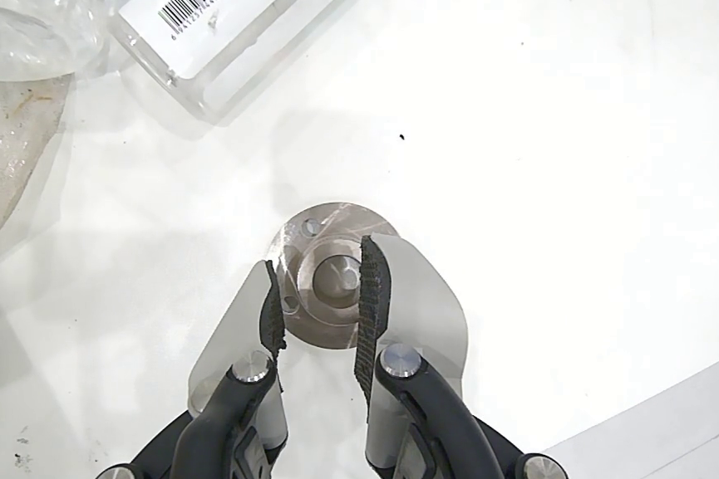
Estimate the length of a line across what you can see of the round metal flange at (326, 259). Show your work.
Actual size ≈ 5.4 cm
Edges: (296, 337), (348, 203)
Size in the image = sqrt((348 - 296)^2 + (337 - 203)^2) = 144 px
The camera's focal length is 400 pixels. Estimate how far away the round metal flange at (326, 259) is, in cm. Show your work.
Depth = focal length * actual size / size in the image = 400 * 5.4 / 144 = 15.0 cm
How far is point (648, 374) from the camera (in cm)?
17.2
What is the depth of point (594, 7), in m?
0.156
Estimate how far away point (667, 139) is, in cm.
16.3
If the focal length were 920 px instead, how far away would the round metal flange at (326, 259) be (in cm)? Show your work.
Depth = focal length * actual size / size in the image = 920 * 5.4 / 144 = 34.5 cm
